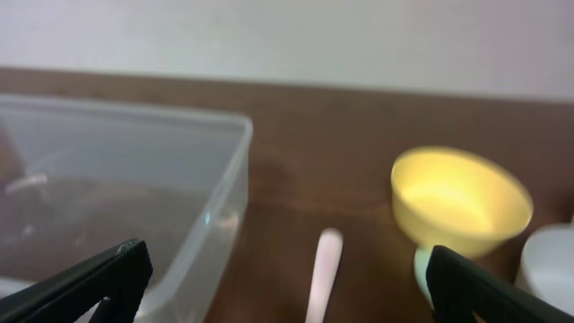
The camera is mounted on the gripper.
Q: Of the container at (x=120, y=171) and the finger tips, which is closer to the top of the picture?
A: The container at (x=120, y=171).
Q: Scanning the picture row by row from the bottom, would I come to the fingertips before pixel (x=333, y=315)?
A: No.
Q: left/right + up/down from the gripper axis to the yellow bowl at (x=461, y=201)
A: 7.7 inches to the right, then 4.1 inches down.
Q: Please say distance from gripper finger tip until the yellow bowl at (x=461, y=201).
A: 11.9 inches.
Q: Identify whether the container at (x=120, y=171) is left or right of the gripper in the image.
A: Left.
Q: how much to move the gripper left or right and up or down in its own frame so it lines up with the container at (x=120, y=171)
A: 7.3 inches to the left, then 3.0 inches down.
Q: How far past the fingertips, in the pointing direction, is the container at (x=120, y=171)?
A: 8.6 inches.
